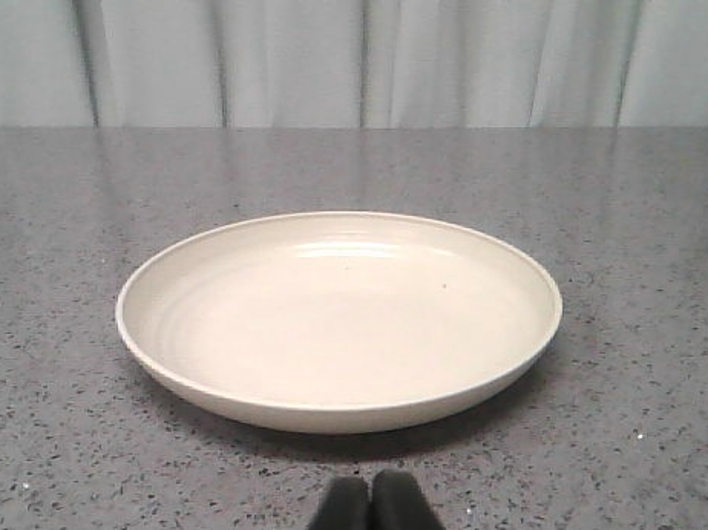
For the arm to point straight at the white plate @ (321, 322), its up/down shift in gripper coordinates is 0.056 metres down.
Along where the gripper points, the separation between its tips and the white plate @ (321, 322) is 0.240 metres.
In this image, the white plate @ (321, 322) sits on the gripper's left.
